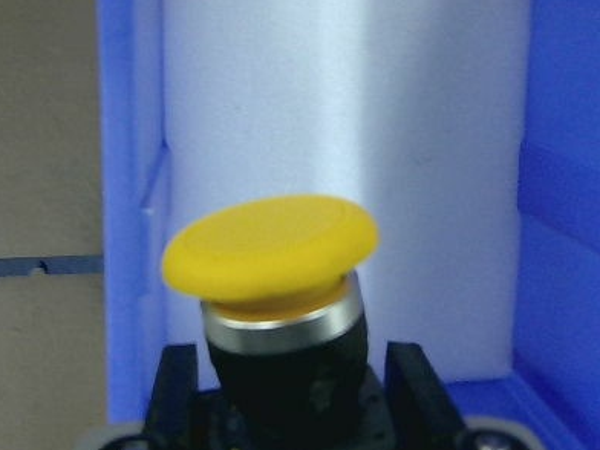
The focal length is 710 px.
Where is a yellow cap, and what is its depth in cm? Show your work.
Position in the image: (274, 253)
Opposite edges: (162, 267), (376, 242)
Apparent size = √((376 − 162)² + (267 − 242)²) = 215 px
True size ≈ 4.1 cm
Distance = focal length × true size ÷ apparent size = 710 × 4.1 ÷ 215 = 13.5 cm
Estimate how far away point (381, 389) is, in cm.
13.5
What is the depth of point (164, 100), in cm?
33.4
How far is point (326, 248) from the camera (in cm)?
12.9
